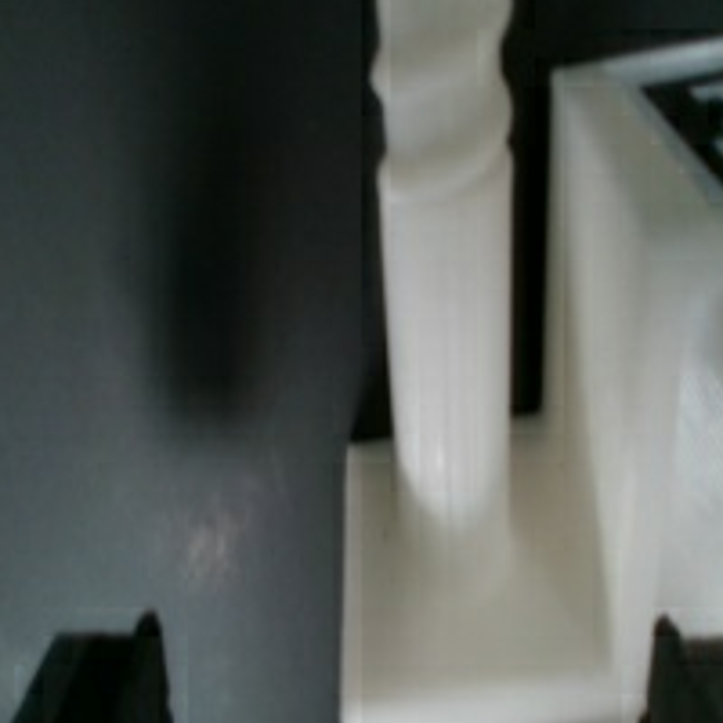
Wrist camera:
Operator: If I'm looking through this camera, how far away is the square white block near (482, 605)? Answer in a sentence.
Robot: Judging by eye, the square white block near (482, 605) is 7.4 cm from the camera.
Operator: If I'm looking through this camera, how far away is the slim white rod near (446, 244)? Answer in a sentence.
Robot: Judging by eye, the slim white rod near (446, 244) is 6.5 cm from the camera.
Operator: If I'm looking through this camera, how far away is the spot at (439, 619)? Answer in a sentence.
Robot: Judging by eye, the spot at (439, 619) is 7.4 cm from the camera.
Operator: If I'm looking through this camera, how far away is the spot at (399, 580)? Answer in a sentence.
Robot: Judging by eye, the spot at (399, 580) is 7.7 cm from the camera.
Operator: If I'm looking through this camera, how far away is the spot at (233, 605)? Answer in a sentence.
Robot: Judging by eye, the spot at (233, 605) is 10.1 cm from the camera.
Operator: If I'm looking through this camera, how far away is the spot at (395, 609)? Answer in a sentence.
Robot: Judging by eye, the spot at (395, 609) is 7.5 cm from the camera.
